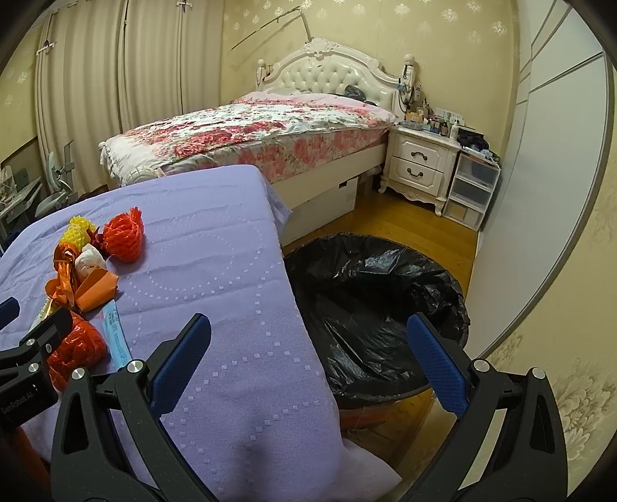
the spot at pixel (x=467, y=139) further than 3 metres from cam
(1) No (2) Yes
(1) No
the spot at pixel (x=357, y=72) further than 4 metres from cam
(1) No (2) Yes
(1) No
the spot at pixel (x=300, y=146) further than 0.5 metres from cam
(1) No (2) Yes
(2) Yes
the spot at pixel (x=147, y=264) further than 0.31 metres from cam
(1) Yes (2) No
(2) No
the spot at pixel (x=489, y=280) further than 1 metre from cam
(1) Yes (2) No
(2) No
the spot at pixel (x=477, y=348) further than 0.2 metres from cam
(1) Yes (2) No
(1) Yes
